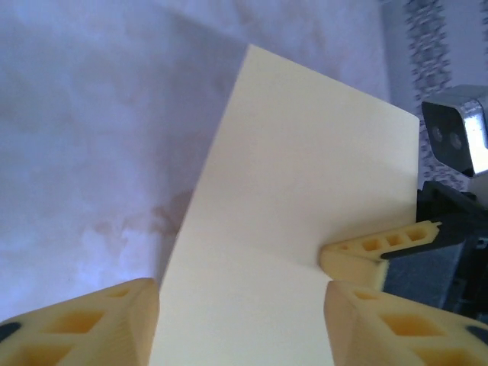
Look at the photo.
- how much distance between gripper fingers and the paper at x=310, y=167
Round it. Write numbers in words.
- Nine centimetres.
